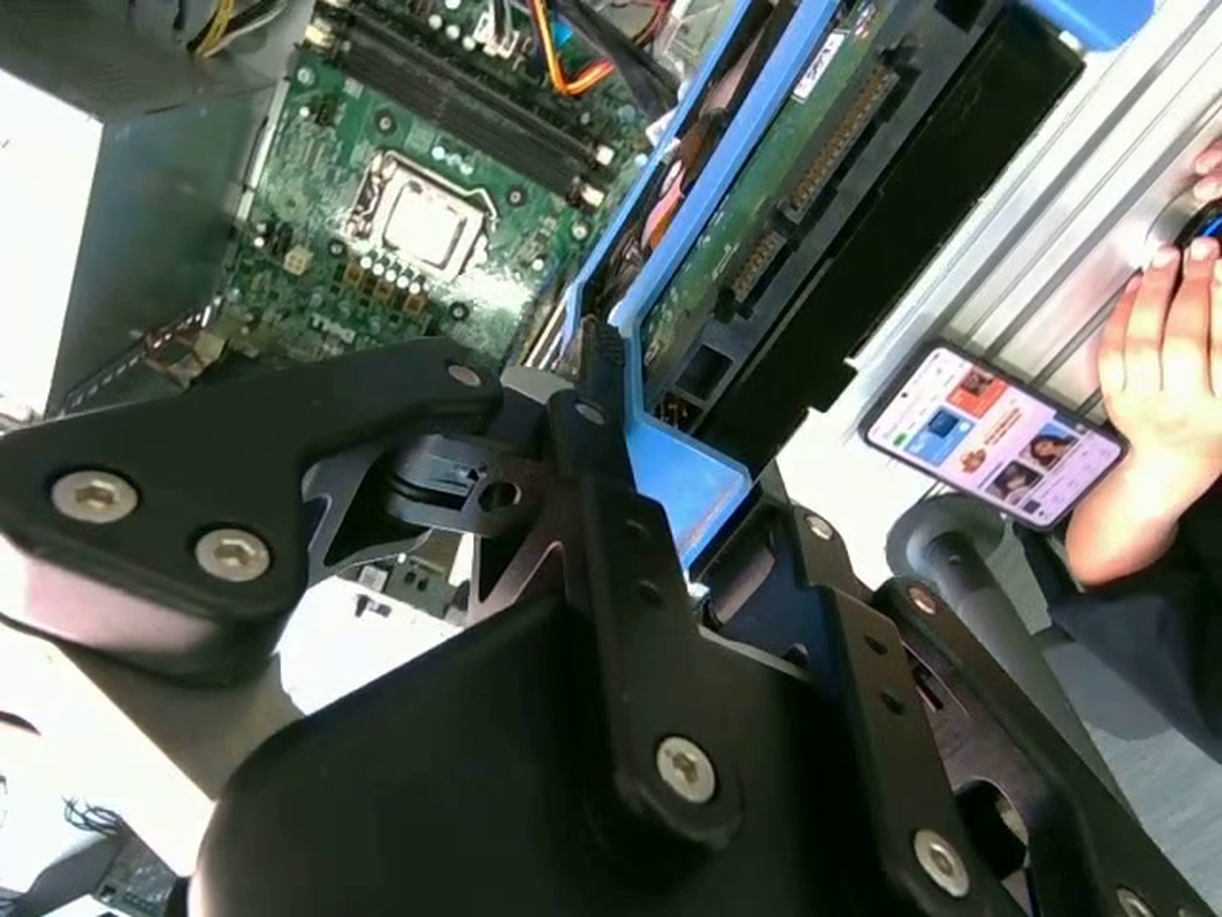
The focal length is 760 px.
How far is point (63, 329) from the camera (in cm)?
29.9
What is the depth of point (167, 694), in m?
0.063
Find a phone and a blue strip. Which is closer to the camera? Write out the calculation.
Phone: at (961, 421), depth ≈ 47.2 cm
Blue strip: at (1096, 27), depth ≈ 9.9 cm
Depths: 9.9 < 47.2
Closer to the camera: blue strip
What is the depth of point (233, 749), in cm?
6.2
